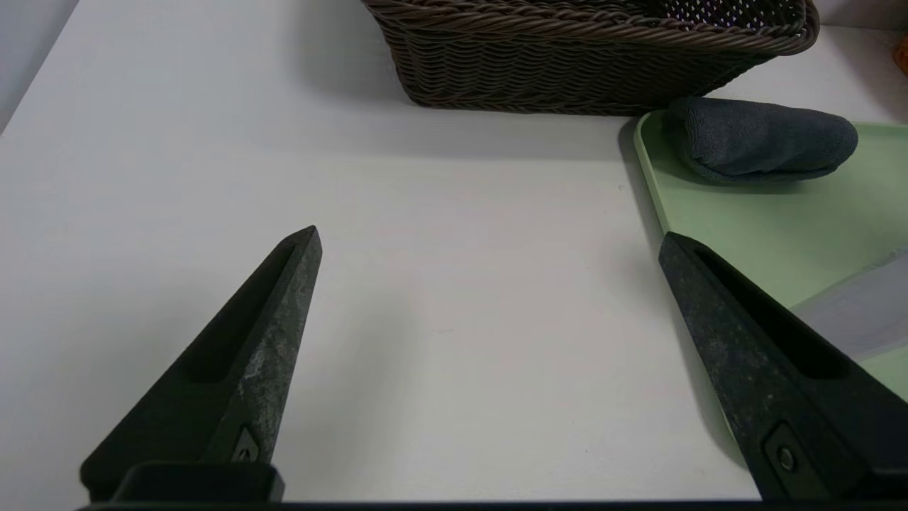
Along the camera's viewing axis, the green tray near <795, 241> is 0.322 meters out.
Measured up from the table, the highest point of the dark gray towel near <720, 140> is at 0.054 meters.
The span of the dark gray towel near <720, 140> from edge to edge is 0.054 meters.
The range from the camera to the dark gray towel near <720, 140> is 0.307 meters.
